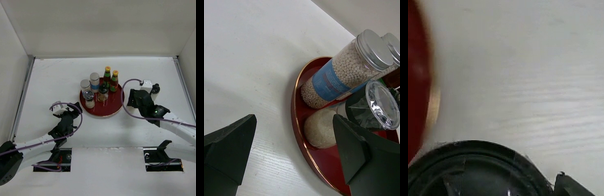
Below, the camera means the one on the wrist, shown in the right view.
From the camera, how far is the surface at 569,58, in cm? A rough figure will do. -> Close to 29 cm.
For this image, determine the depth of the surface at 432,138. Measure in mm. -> Depth: 285 mm.
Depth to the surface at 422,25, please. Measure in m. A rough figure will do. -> Roughly 0.29 m from the viewpoint.
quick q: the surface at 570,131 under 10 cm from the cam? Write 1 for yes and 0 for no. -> 0
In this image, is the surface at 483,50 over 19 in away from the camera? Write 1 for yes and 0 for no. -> 0
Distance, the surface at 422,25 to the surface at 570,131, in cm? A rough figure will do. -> That's roughly 13 cm.
